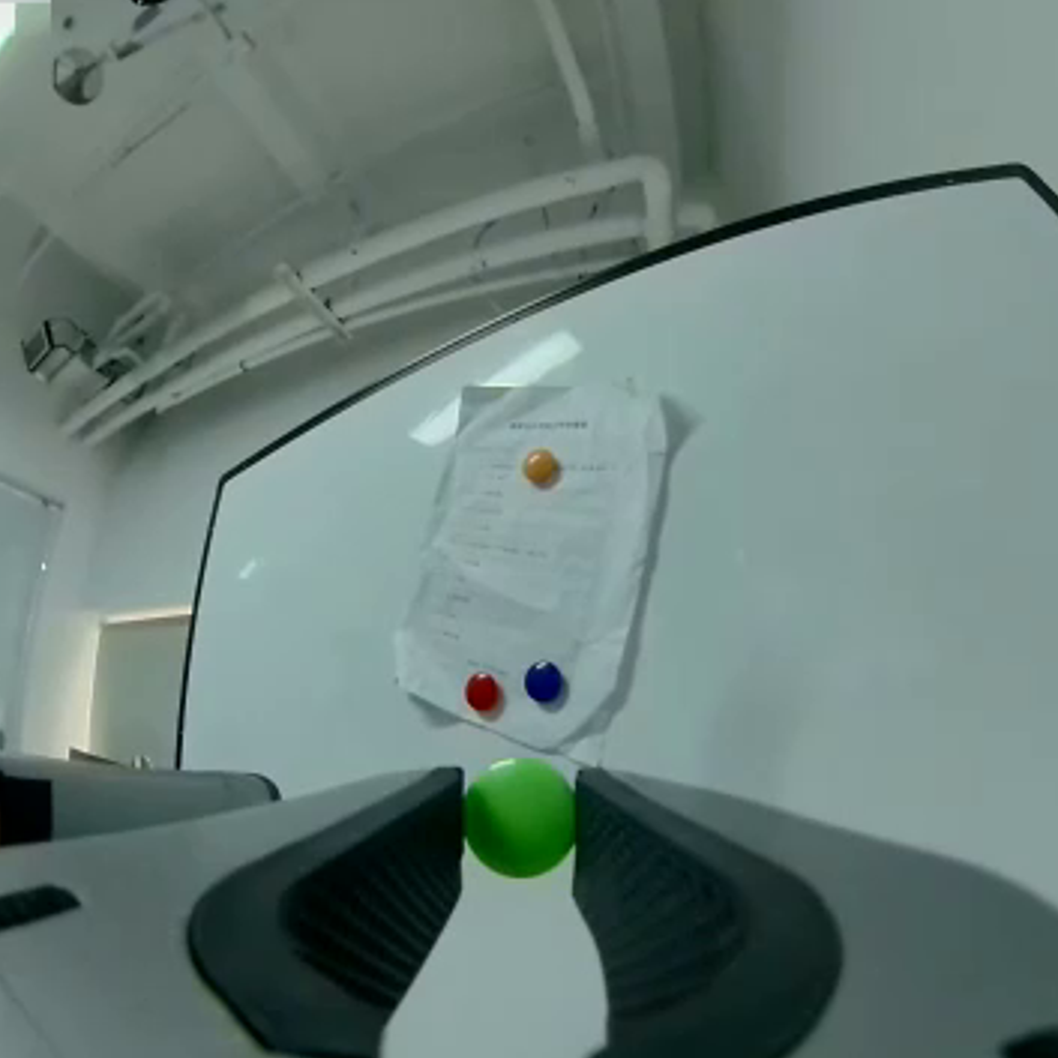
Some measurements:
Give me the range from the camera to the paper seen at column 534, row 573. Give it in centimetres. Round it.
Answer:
36 cm
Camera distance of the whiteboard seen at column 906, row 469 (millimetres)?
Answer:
235 mm
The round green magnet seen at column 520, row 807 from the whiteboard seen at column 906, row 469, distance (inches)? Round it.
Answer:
12 in
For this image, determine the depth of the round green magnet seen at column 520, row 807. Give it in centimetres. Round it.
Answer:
11 cm
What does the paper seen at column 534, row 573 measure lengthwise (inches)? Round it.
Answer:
12 in
